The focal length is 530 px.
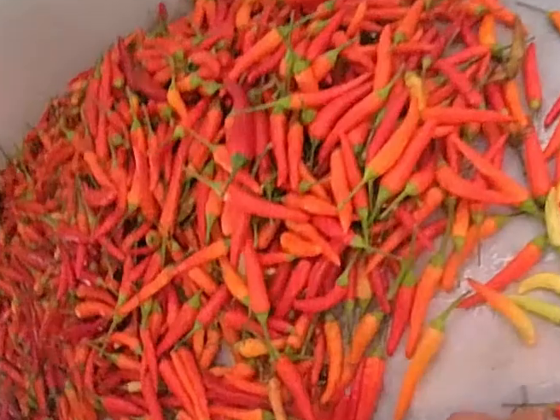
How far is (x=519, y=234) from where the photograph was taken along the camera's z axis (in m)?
0.31

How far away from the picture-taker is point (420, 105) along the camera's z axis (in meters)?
0.34

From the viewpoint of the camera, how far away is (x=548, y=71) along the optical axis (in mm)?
340

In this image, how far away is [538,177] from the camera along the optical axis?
0.31 metres

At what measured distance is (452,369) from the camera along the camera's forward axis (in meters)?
0.31

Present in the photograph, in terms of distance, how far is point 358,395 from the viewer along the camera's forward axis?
1.084 feet

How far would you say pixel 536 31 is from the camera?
359 mm

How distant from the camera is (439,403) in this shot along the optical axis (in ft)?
1.01

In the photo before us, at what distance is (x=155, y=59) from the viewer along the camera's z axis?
480mm
